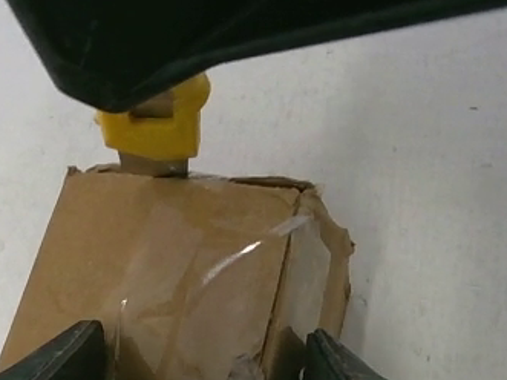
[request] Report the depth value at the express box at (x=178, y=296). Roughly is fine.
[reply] Around 135 millimetres
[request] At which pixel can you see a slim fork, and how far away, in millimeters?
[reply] Can't see any slim fork
